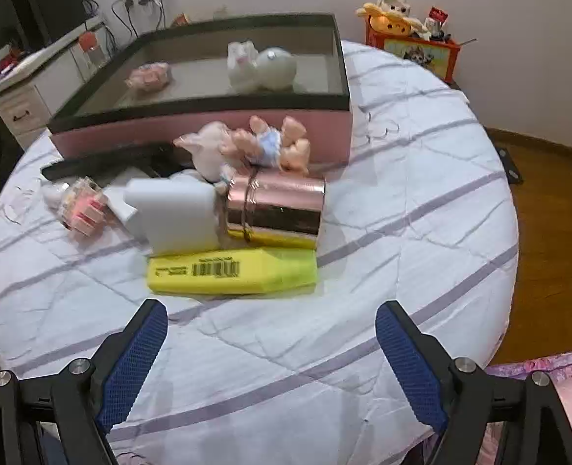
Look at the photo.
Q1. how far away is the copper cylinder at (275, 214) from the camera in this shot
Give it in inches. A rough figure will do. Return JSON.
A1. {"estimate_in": 6}

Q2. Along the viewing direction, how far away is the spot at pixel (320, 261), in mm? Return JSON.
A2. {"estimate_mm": 178}

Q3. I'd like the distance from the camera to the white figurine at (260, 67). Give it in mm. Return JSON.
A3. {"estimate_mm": 261}

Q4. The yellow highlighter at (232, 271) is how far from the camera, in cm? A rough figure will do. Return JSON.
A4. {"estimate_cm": 17}

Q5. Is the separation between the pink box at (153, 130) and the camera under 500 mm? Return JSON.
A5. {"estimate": true}

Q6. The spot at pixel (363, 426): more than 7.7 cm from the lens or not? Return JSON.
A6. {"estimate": true}

